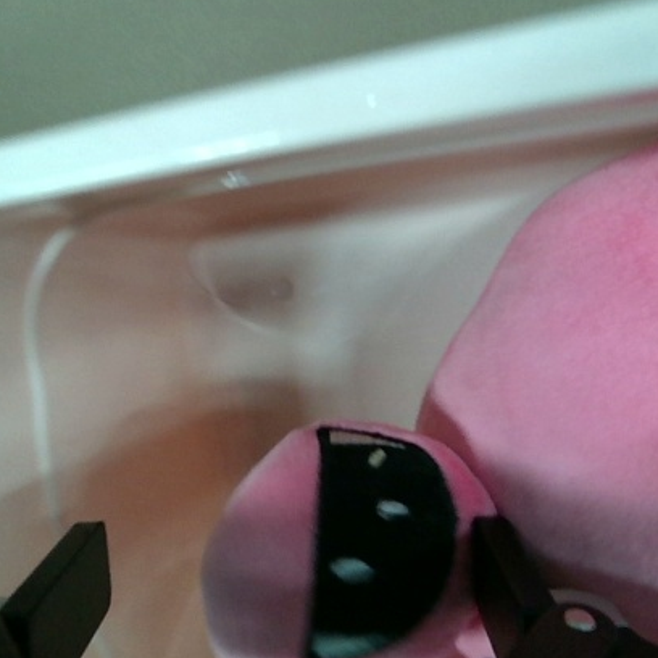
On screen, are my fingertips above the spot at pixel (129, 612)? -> yes
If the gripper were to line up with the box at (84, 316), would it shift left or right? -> left
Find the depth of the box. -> 0.207 metres
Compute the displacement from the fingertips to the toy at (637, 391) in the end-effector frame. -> right: 0.081 metres, up: 0.041 metres, back: 0.015 metres
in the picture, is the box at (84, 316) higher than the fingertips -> yes
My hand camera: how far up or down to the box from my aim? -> up: 0.050 metres
